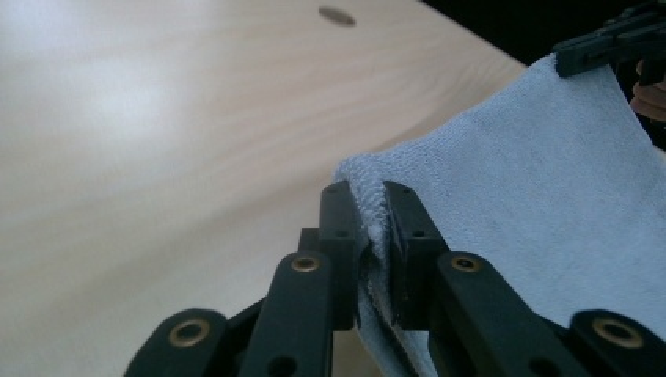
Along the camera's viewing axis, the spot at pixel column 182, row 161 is seven inches out.
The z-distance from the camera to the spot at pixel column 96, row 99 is eight inches.
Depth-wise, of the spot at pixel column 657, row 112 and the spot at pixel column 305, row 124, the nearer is the spot at pixel column 305, row 124.
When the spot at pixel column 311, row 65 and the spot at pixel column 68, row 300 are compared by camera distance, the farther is the spot at pixel column 311, row 65.
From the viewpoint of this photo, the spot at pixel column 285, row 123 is nine inches away.
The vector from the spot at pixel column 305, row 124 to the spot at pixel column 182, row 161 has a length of four inches.
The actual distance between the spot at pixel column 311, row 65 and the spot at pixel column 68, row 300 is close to ten inches.
